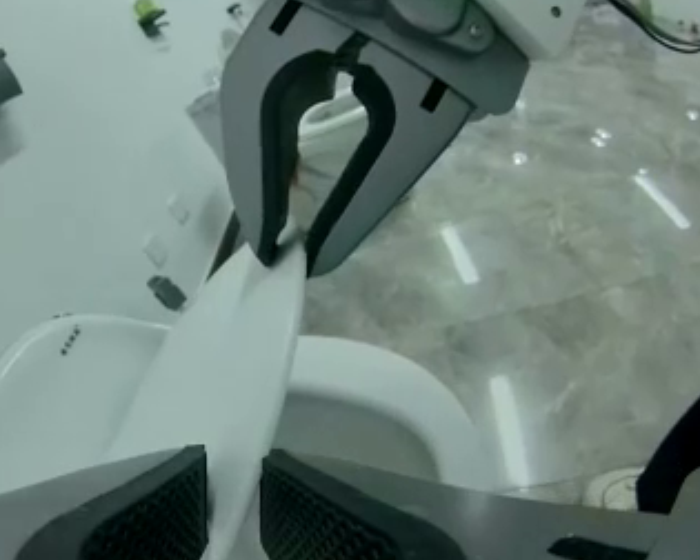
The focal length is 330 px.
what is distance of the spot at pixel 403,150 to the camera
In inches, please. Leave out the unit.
5.5
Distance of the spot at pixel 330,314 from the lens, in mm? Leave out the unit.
1067
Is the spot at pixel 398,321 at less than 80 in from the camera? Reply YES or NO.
YES
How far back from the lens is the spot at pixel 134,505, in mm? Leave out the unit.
59
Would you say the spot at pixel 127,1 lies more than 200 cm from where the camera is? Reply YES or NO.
NO
